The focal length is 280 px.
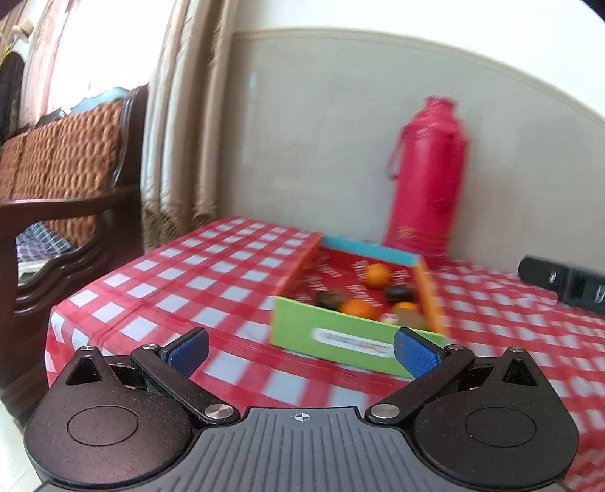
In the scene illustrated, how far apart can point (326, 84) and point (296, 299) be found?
0.552 m

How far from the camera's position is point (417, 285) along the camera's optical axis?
40.0 centimetres

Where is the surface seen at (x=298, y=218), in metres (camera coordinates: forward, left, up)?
(0.735, 0.009, 0.111)

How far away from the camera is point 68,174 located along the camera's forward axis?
26.81 inches

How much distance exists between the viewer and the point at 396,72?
55.4cm

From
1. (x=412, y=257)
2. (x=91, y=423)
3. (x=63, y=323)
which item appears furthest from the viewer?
(x=412, y=257)

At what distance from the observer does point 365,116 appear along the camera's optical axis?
0.611 meters

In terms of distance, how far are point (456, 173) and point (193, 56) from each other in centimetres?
66.2

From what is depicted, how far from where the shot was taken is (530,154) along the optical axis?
51.5 cm

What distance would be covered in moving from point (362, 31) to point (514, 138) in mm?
476

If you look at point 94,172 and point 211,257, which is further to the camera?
point 94,172

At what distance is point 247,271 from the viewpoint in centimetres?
43.1

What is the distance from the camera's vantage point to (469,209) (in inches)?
24.07

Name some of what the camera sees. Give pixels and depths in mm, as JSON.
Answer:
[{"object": "open box", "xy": [340, 339], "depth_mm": 251}, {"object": "checkered desk", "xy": [212, 273], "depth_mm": 407}]

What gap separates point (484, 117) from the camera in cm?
52.7

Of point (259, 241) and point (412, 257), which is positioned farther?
point (259, 241)

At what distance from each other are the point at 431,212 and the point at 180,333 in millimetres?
472

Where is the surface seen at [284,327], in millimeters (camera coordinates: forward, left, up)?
(264, 17, -63)
